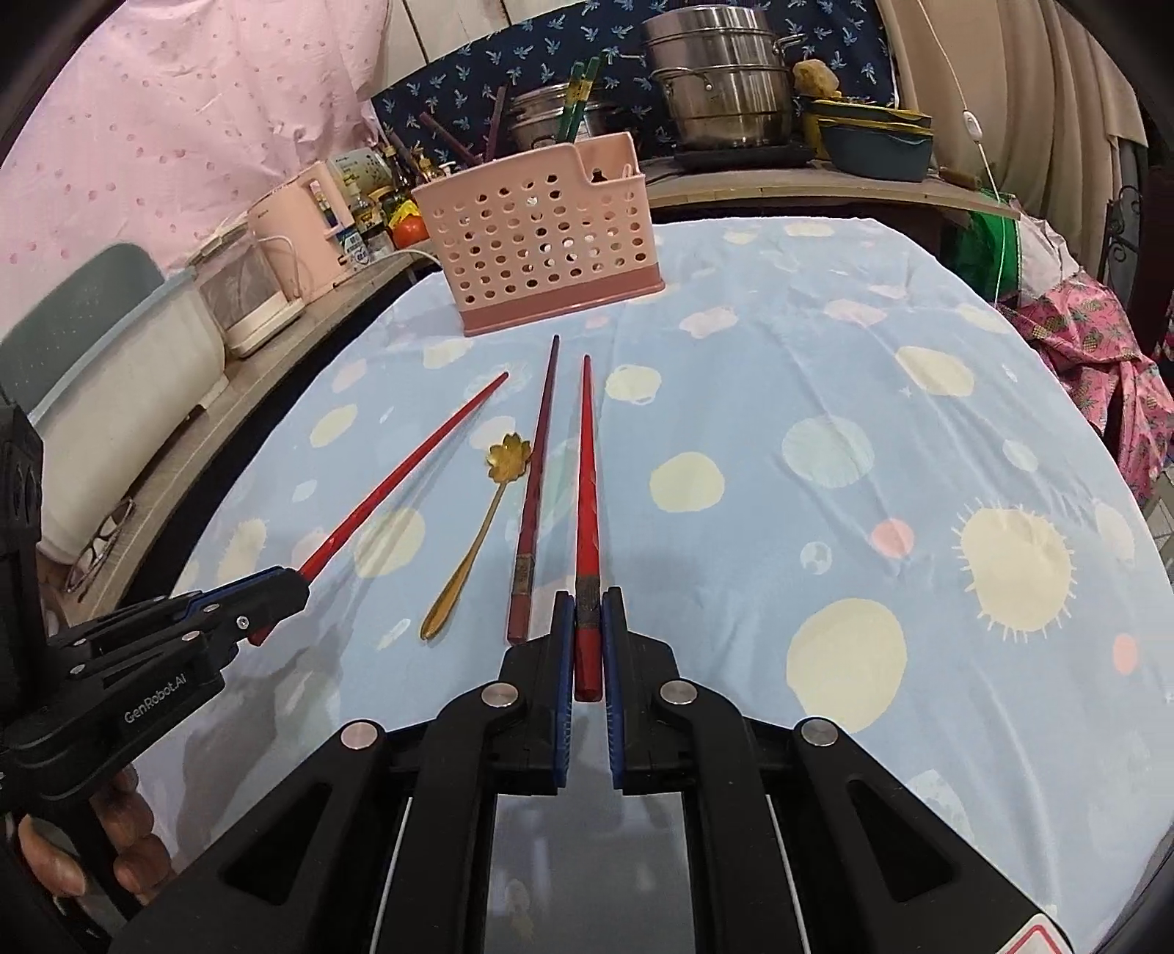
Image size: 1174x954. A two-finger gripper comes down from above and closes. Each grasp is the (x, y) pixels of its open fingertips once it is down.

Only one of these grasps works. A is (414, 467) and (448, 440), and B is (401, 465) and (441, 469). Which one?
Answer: B

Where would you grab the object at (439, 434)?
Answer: [[420, 441], [457, 445]]

